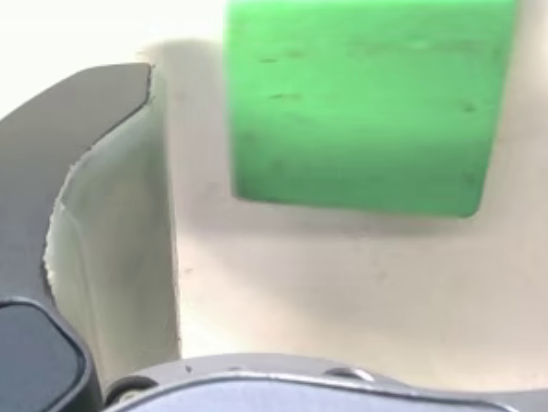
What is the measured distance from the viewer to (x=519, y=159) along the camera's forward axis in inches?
6.42

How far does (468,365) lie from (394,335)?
21 mm

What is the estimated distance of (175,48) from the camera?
154 mm

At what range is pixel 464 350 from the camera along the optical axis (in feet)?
0.671

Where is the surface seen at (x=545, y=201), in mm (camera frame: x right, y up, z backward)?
(59, 2, -169)

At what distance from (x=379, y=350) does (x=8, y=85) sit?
0.404ft

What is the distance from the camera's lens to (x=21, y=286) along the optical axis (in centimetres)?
7.3

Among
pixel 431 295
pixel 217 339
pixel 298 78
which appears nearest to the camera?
pixel 298 78

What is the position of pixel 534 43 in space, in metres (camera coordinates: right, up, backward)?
(0.050, 0.032, -0.145)

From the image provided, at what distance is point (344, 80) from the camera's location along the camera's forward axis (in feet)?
0.354

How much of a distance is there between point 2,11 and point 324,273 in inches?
4.07

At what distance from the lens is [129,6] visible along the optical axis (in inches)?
5.85

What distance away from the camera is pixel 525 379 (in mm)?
209

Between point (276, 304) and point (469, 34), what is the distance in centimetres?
11.6

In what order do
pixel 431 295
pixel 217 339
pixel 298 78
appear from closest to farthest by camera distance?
pixel 298 78, pixel 431 295, pixel 217 339

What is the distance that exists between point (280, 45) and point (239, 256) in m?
0.095

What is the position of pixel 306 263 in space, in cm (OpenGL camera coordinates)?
(0.8, -1.5, -19.1)

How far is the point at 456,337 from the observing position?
0.662ft

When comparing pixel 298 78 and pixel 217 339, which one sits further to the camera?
pixel 217 339

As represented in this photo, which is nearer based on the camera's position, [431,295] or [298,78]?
[298,78]

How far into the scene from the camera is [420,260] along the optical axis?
0.185m
